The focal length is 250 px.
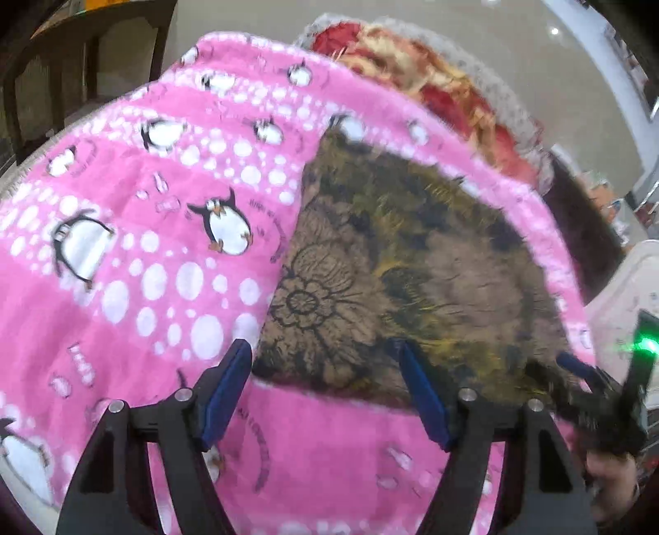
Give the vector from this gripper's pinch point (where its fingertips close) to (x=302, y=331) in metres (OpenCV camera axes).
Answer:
(-0.012, -0.005, 0.001)

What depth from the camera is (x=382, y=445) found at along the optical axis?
0.374ft

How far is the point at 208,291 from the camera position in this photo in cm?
12.8

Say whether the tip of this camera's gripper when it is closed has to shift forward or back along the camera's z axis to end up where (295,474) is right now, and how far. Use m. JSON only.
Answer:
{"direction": "back", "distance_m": 0.038}

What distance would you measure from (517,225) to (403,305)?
1.089 ft

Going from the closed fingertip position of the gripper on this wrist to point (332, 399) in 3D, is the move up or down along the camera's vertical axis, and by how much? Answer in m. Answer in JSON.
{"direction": "down", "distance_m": 0.030}

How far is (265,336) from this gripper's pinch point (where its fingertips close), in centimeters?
3.1

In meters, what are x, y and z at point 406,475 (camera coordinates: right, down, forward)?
(0.046, 0.115, 0.106)

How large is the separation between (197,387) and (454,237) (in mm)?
254

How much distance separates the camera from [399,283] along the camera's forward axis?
175 millimetres

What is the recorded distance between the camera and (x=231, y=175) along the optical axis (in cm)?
17.6

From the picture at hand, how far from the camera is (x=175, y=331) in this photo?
11.0cm

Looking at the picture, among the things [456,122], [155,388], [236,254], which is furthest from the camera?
[456,122]

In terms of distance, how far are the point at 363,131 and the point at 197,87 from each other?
0.708ft

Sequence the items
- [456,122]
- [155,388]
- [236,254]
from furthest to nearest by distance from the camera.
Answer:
[456,122] > [236,254] > [155,388]

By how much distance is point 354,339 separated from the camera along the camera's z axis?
139 millimetres

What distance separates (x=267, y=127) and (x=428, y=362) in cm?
25.3

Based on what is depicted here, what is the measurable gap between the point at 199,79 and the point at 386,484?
0.427m

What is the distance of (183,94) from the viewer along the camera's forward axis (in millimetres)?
198

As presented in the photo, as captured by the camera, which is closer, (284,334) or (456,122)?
(284,334)

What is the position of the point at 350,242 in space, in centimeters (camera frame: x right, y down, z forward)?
(1.7, -2.3, 17.4)

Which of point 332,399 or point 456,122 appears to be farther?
point 456,122

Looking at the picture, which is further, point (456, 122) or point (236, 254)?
point (456, 122)

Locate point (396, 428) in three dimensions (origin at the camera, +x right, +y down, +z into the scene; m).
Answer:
(0.040, 0.087, 0.122)

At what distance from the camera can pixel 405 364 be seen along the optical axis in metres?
0.101

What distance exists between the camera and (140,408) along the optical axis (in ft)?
0.199

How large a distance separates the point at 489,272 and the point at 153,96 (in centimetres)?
42.1
